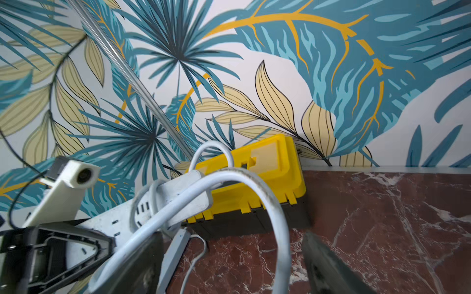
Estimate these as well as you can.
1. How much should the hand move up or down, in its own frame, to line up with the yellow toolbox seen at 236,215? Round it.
down: 9 in
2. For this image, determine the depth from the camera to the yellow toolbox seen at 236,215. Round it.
15 in
